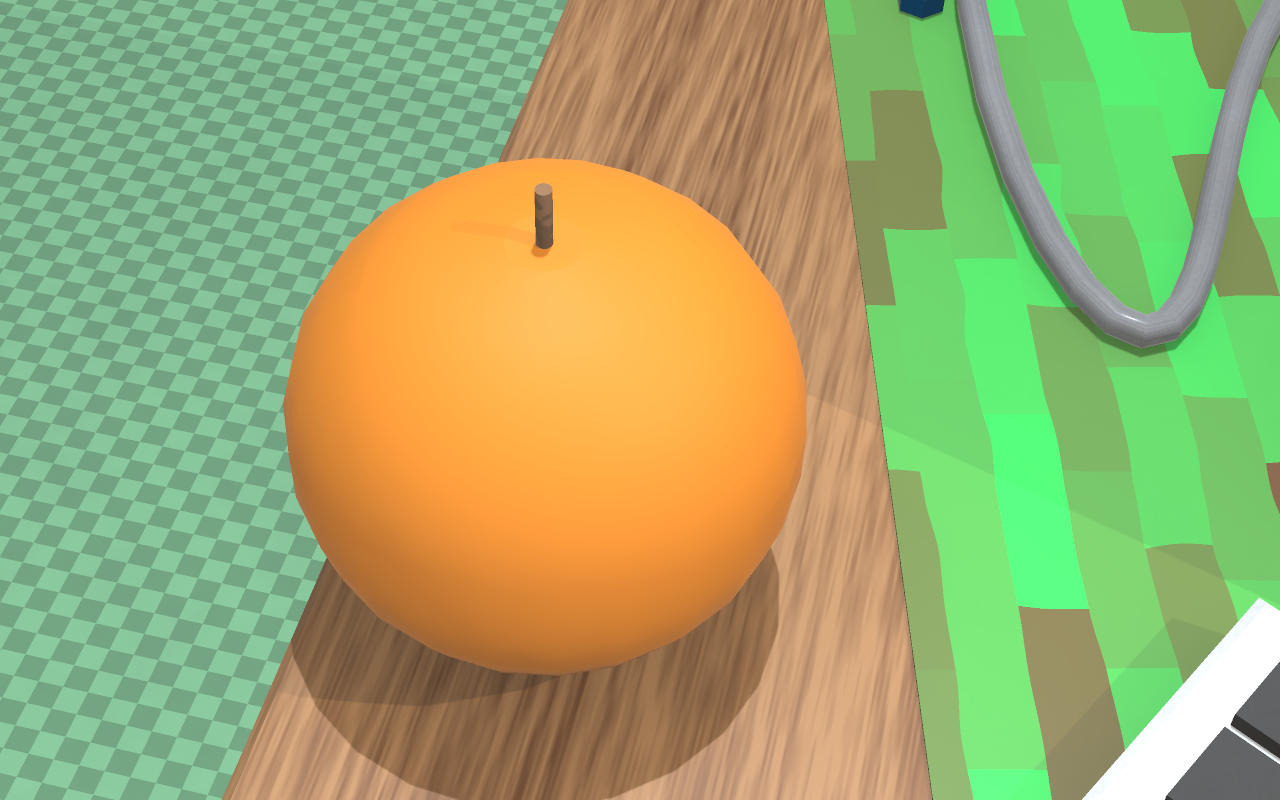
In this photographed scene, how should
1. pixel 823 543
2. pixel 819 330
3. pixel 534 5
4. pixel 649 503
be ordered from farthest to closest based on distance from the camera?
pixel 534 5, pixel 819 330, pixel 823 543, pixel 649 503

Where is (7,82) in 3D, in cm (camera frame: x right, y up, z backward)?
(-55.4, 27.8, -170.1)

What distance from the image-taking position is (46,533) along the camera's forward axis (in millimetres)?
1376

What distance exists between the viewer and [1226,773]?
28.5cm

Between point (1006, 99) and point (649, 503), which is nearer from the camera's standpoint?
point (649, 503)

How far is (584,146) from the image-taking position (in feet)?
1.313

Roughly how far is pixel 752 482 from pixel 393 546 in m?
0.052

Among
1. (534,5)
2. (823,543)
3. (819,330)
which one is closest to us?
(823,543)

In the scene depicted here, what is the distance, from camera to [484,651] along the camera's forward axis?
0.283 m

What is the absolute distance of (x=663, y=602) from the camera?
0.279m

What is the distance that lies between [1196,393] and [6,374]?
1.260 meters

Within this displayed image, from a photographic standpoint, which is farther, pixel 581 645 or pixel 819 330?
pixel 819 330

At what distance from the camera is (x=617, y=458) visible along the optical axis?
0.265 m

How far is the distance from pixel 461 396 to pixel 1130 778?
115mm

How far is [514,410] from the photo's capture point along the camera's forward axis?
263 mm

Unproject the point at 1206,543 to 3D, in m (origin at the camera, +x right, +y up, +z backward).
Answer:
(0.098, -0.025, -0.335)

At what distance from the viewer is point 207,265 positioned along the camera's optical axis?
155.7 cm

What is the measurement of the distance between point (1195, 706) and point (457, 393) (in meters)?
0.124

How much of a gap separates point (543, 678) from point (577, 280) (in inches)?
2.99

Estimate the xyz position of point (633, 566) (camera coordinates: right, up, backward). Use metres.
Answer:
(-0.001, -0.023, -0.271)

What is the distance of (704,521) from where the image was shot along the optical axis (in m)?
0.273

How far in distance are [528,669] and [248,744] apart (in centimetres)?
5.1

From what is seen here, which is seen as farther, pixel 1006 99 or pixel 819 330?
pixel 1006 99
